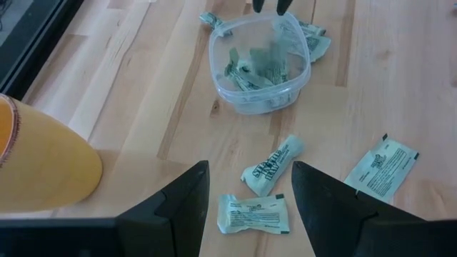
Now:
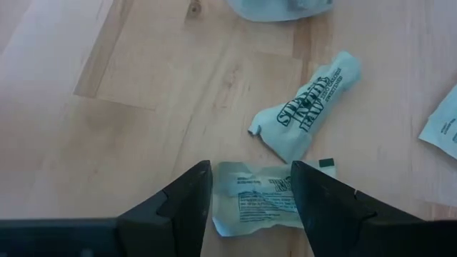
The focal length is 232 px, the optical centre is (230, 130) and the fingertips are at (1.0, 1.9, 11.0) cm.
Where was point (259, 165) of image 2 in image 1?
[243, 198]
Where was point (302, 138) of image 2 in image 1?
[267, 183]
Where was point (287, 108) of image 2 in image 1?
[258, 167]
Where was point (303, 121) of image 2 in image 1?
[267, 174]
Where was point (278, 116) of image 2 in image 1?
[253, 171]
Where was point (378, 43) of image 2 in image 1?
[321, 124]
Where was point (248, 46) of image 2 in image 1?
[244, 128]
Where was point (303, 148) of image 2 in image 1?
[268, 189]
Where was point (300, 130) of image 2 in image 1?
[266, 179]
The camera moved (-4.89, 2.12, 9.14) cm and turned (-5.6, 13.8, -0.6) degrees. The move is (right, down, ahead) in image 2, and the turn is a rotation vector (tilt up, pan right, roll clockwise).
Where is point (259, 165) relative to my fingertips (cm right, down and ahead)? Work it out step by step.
In image 1: (243, 198)
Lens distortion: small
Without the rotation = (243, 198) rotated by (5.6, -13.8, 0.6) degrees = (186, 175)
Shift in x = 186 - 259 = -73 px
Pixels from centre = 186 - 230 = -44 px
Depth = (focal length * move right - pixels from centre * move ahead) / shift = (232 * (-4.89) - (-44) * 9.14) / (-73) = (-1134.48 - (-402.16)) / (-73) = -732.32 / (-73) = 10.0 cm
Right of the camera = (x - centre x) * depth / focal length = (259 - 230) * 10.0 / 232 = 1.2 cm
Down from the camera = (y - centre y) * depth / focal length = (165 - 130) * 10.0 / 232 = 1.5 cm
From the fingertips = (right, down, depth) - fingertips = (1.2, 1.5, 10.0) - (1.0, 1.9, 11.0) = (0.2, -0.4, -1.0) cm
Is that point where the fingertips would close? yes
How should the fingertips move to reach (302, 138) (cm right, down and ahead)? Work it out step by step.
In image 1: (267, 183)
Lens distortion: small
Without the rotation = (267, 183) rotated by (5.6, -13.8, 0.6) degrees = (210, 159)
Shift in x = 210 - 302 = -92 px
Pixels from centre = 210 - 230 = -20 px
Depth = (focal length * move right - pixels from centre * move ahead) / shift = (232 * (-4.89) - (-20) * 9.14) / (-92) = (-1134.48 - (-182.8)) / (-92) = -951.68 / (-92) = 10.3 cm
Right of the camera = (x - centre x) * depth / focal length = (302 - 230) * 10.3 / 232 = 3.2 cm
Down from the camera = (y - centre y) * depth / focal length = (138 - 130) * 10.3 / 232 = 0.4 cm
From the fingertips = (right, down, depth) - fingertips = (3.2, 0.4, 10.3) - (1.0, 1.9, 11.0) = (2.2, -1.5, -0.7) cm
Is that point where the fingertips would close? maybe
